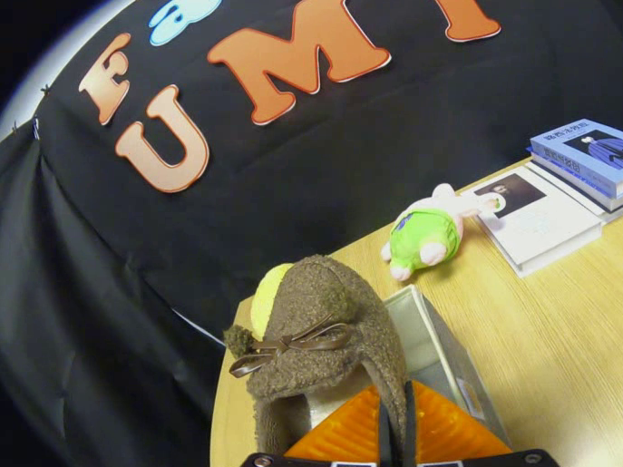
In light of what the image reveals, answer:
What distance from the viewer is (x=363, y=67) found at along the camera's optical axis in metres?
0.592

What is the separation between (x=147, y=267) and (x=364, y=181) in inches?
32.93

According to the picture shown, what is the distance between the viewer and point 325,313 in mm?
157

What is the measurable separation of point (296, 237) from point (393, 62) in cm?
58.8

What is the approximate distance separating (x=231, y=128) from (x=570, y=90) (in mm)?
917

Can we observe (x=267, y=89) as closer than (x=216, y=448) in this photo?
No

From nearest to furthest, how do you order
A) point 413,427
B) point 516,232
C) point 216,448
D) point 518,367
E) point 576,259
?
1. point 413,427
2. point 518,367
3. point 576,259
4. point 516,232
5. point 216,448

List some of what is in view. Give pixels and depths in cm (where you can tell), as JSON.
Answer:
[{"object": "box", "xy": [435, 348]}, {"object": "shoe", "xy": [322, 330], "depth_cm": 14.9}, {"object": "slim dark brown bow", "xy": [290, 346], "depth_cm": 14.6}, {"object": "plush toy", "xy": [431, 235], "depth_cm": 42.1}]

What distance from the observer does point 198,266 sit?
37.42 inches

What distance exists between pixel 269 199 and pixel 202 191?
0.204 meters

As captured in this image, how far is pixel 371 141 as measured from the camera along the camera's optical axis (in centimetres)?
68.8

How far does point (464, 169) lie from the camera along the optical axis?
68.7cm

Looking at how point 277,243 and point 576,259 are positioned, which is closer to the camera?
point 576,259

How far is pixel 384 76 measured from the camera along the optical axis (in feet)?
1.958

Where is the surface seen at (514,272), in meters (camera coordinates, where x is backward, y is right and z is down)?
(-0.368, 0.302, 0.064)

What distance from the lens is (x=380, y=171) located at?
726mm

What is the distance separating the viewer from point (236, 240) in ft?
2.901

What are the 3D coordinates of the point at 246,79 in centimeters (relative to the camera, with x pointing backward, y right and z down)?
(-63.4, -19.1, -43.0)
